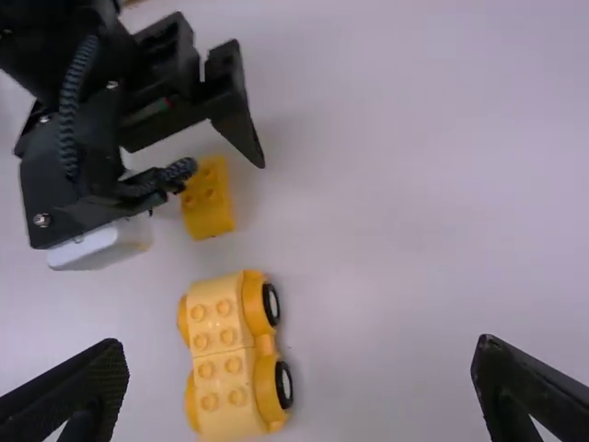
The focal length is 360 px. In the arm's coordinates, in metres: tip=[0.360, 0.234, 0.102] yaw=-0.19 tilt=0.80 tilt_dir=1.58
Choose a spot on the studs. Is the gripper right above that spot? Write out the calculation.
Studs: at (210, 402)
Going straight down, the gripper lands at: (344, 352)
Error right in the image ≈ -0.071 m
Error up in the image ≈ -0.025 m
Image right, in the arm's axes = (cos(yaw), sin(yaw)) = (cos(-0.19), sin(-0.19)) = (0.982, -0.189)
Image up, in the arm's axes = (-sin(yaw), cos(yaw)) = (0.189, 0.982)
Move = error right × image right + error up × image up = -0.071 × (0.982, -0.189) + (-0.025) × (0.189, 0.982) = (-0.074, -0.011) m
New position = tip + move = (0.360, 0.234) + (-0.074, -0.011) = (0.286, 0.223) m
Distance to move = √((-0.074)² + (-0.011)²) = 0.075 m
Lined up (within 0.02 m)? 0.075 ≥ 0.02, so no
